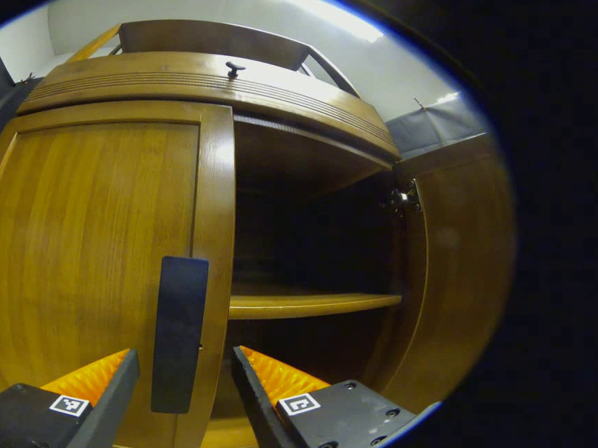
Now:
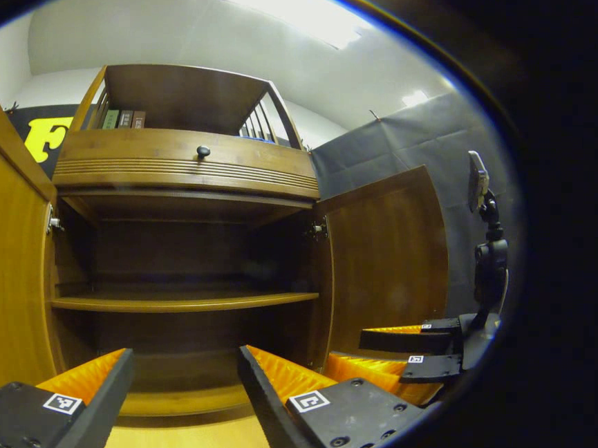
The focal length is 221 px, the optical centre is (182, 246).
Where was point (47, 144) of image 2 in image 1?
hidden
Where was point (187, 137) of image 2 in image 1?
[213, 59]
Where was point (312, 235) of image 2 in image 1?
[393, 208]
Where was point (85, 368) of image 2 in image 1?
on the gripper
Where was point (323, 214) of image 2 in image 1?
[410, 178]
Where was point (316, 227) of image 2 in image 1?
[402, 196]
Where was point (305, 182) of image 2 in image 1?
[380, 133]
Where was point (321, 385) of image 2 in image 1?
on the gripper
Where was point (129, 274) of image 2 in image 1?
hidden
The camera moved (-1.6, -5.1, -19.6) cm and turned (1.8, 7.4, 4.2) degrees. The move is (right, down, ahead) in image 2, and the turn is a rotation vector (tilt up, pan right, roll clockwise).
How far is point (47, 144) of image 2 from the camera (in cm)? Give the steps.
Match in image 1: hidden, so can't triangulate
Depth ≈ 78.7 cm
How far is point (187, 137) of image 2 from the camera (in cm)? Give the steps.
Match in image 1: (213, 59)
Lens distortion: too large to triangulate
Depth ≈ 41.8 cm
